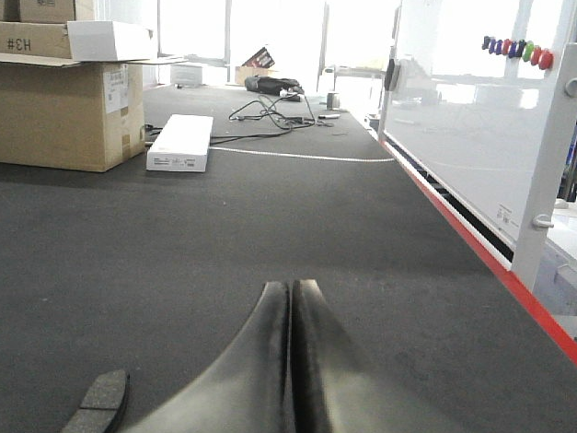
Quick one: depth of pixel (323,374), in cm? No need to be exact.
Around 8 cm.
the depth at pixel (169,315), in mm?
Around 544 mm.
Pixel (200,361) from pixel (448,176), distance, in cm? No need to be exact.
Around 82 cm.
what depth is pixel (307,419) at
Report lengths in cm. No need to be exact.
Around 8 cm.
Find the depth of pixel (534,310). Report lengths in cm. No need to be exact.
Around 62 cm.
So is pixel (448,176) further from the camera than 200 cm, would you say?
No.
